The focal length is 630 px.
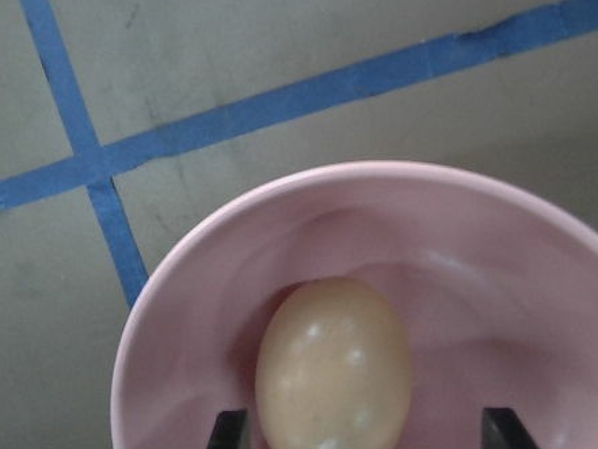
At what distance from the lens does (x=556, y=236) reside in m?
0.126

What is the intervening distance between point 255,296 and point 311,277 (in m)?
0.017

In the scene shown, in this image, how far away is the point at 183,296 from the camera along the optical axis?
157mm

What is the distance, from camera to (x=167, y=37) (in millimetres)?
191

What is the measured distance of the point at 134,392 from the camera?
6.22 inches

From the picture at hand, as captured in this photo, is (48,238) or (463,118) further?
(48,238)

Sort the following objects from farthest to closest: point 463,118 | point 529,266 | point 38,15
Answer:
1. point 38,15
2. point 463,118
3. point 529,266

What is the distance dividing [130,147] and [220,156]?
3.1cm

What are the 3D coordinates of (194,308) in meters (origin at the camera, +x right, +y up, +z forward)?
(-0.027, -0.022, 0.164)

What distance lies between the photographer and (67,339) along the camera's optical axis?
0.223m

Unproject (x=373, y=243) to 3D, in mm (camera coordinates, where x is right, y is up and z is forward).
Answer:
(21, -5, 175)

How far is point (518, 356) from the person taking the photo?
0.570 ft

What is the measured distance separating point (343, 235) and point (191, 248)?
0.050 meters

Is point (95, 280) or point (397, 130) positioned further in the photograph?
point (95, 280)

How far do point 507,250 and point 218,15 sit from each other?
106 mm

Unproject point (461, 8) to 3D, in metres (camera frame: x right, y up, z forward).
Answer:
(0.044, 0.058, 0.167)

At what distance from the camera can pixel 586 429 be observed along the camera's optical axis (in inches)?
6.21

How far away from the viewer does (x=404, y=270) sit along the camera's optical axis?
0.583ft

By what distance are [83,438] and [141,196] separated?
0.311 feet

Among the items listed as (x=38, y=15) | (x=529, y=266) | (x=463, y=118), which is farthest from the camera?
(x=38, y=15)

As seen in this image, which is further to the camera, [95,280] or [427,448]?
[95,280]

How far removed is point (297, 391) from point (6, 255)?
0.400 ft

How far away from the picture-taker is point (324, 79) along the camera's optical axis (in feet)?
0.592
